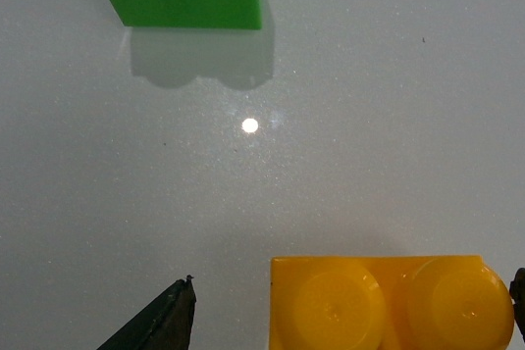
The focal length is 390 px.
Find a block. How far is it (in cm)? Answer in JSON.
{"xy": [432, 312], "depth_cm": 9.3}
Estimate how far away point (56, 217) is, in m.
0.154
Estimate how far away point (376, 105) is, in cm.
17.6
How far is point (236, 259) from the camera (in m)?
0.152
